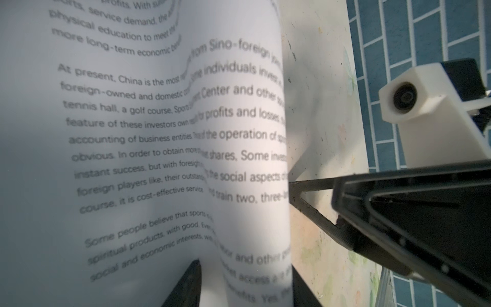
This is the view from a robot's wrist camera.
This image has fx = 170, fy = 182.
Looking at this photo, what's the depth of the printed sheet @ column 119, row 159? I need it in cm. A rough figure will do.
8
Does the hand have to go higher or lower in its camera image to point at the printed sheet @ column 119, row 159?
up
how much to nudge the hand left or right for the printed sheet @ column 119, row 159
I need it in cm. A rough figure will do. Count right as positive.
-5
